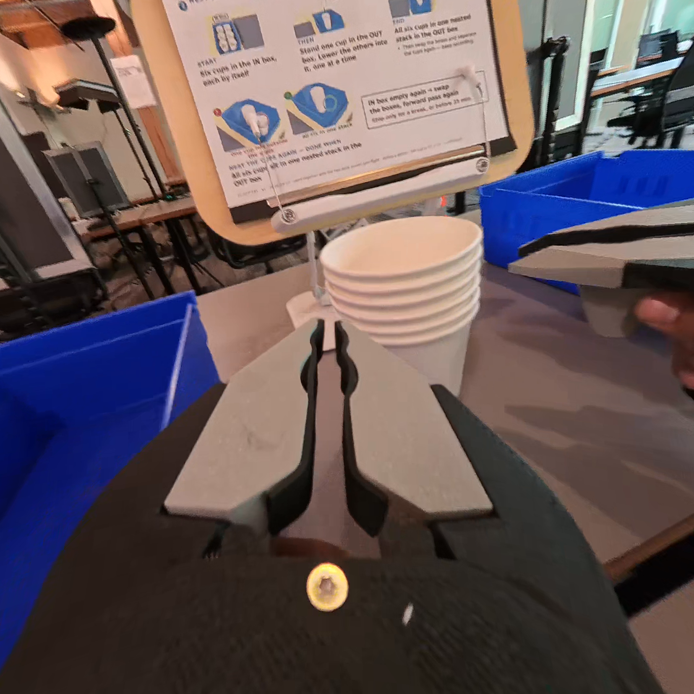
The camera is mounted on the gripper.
is the blue bin at (59, 385) nearer to camera compared to the surface at (673, 169)
A. Yes
B. No
A
is the surface at (159, 31) nearer to camera compared to the surface at (483, 276)
A. No
B. Yes
B
is the surface at (512, 282) nearer to camera compared to the surface at (413, 390)
A. Yes
B. No
B
is the surface at (164, 251) nearer to camera compared to the surface at (645, 26)
A. No
B. Yes
B
Give an estimate of the distance between the blue bin at (59, 385) and the surface at (645, 26).
A. 3.953 m
B. 7.892 m
B
How far are the surface at (159, 31) and the surface at (164, 251) from each other?
A. 2.174 m
B. 1.188 m
C. 0.649 m
D. 3.978 m
D
Not the pixel distance, the real one: how far is the surface at (483, 276) from the surface at (673, 169)?
A. 0.115 m
B. 0.243 m
C. 0.167 m
B
Give an estimate of the distance between the surface at (413, 390) and the surface at (512, 282).
A. 0.258 m
B. 0.653 m
C. 0.411 m
C
